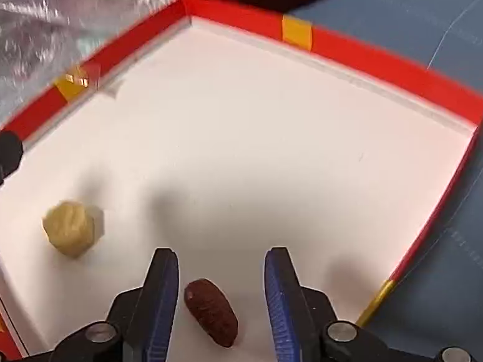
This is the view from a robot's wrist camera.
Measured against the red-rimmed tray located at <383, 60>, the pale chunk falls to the left in the image.
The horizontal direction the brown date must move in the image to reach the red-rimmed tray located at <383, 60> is right.
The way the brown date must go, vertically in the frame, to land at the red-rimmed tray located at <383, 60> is up.
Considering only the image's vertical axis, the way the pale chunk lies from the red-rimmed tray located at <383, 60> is down.
